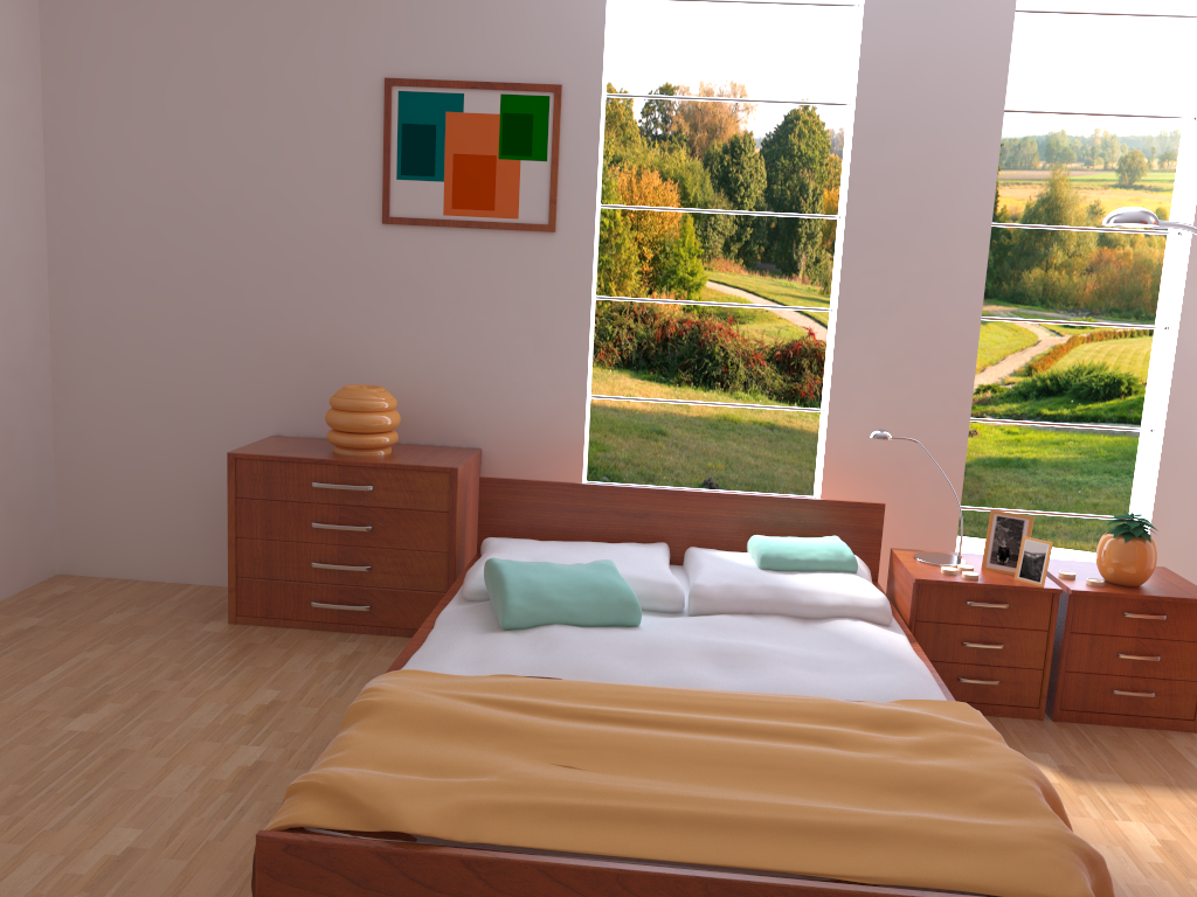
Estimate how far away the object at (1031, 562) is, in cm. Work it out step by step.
Edges: (1039, 540), (1028, 583)
True span ≈ 13.6 cm
Span in pixels = √((1039 - 1028)² + (583 - 540)²) = 44 px
Focal length ≈ 1040 px
Distance = focal length · true span / span in pixels = 1040 · 13.6 / 44 = 321.5 cm
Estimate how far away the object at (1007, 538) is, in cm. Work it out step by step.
Edges: (1012, 513), (1002, 572)
True span ≈ 19.0 cm
Span in pixels = √((1012 - 1002)² + (572 - 513)²) = 60 px
Distance = focal length · true span / span in pixels = 1040 · 19.0 / 60 = 329.3 cm
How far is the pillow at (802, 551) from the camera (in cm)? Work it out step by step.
Edges: (748, 553), (855, 555)
True span ≈ 34.9 cm
Span in pixels = √((855 - 748)² + (555 - 553)²) = 107 px
Distance = focal length · true span / span in pixels = 1040 · 34.9 / 107 = 339.2 cm
